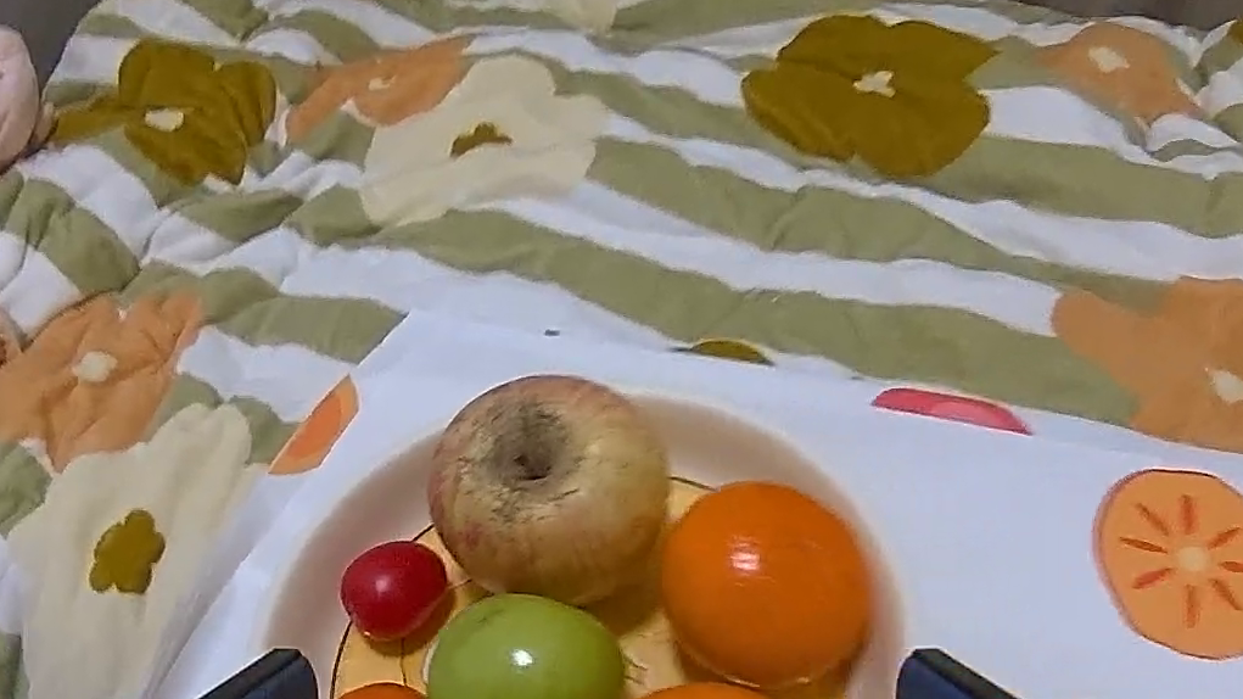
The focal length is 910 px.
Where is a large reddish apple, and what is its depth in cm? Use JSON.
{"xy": [549, 485], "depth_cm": 25.6}
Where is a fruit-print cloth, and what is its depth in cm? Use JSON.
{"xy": [1009, 521], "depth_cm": 30.3}
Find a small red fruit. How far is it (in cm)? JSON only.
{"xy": [392, 588], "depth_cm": 28.0}
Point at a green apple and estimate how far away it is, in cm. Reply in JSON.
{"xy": [522, 688], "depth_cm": 22.8}
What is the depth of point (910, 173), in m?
0.77
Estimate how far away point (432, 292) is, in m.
0.74
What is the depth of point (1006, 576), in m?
0.29
